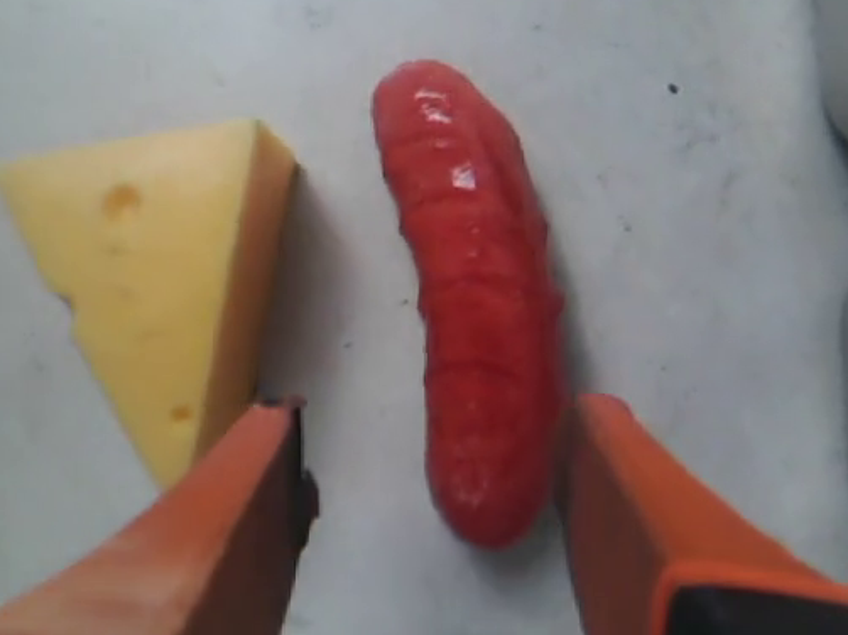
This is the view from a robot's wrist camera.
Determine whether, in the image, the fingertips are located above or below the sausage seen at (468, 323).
Below.
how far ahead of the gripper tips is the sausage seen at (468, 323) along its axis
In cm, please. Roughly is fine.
4 cm forward.
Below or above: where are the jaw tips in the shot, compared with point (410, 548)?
Above.
